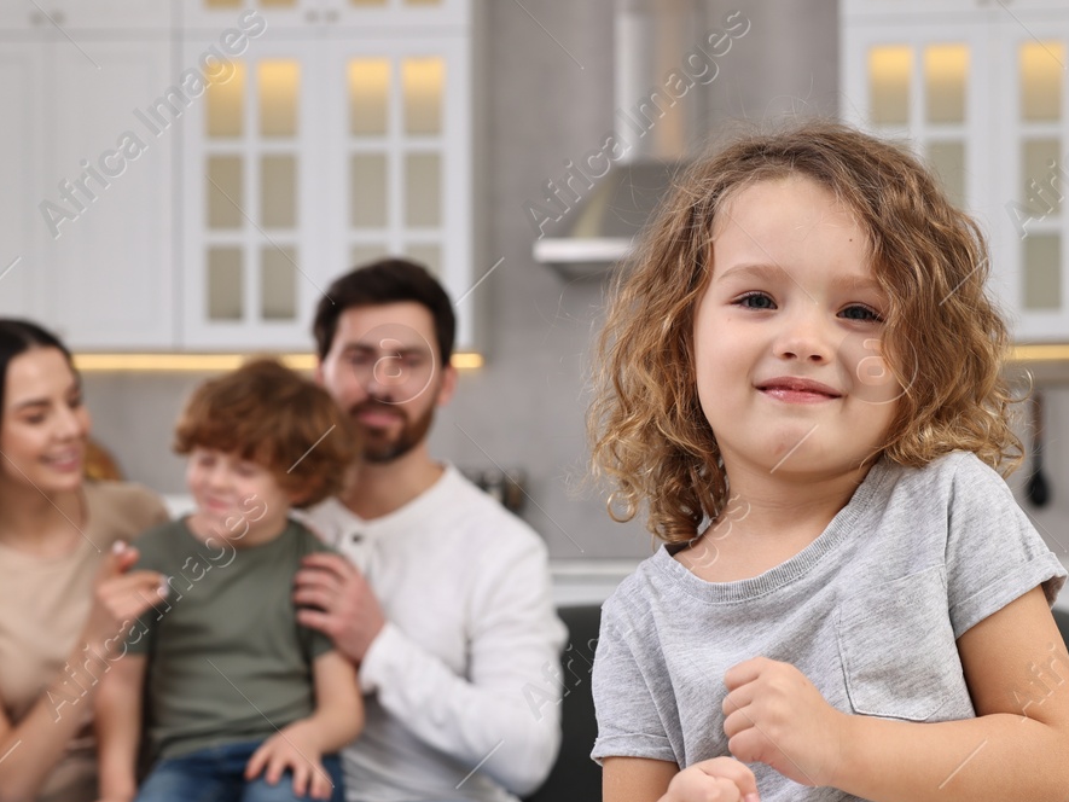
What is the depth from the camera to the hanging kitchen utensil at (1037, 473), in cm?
430.9
